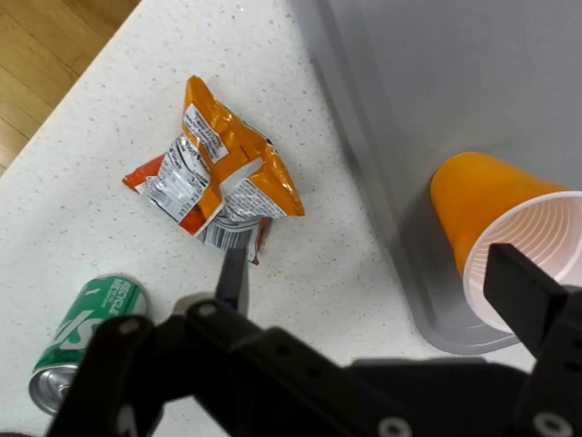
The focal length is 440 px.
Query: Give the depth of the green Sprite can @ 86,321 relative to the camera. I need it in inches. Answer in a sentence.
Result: From where the picture was taken, the green Sprite can @ 86,321 is about 12.5 in away.
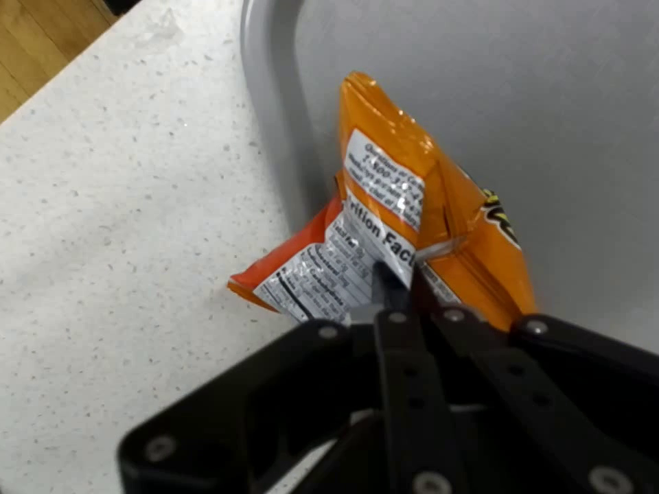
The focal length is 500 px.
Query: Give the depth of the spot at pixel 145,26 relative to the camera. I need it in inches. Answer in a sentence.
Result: From where the picture was taken, the spot at pixel 145,26 is about 8.1 in away.
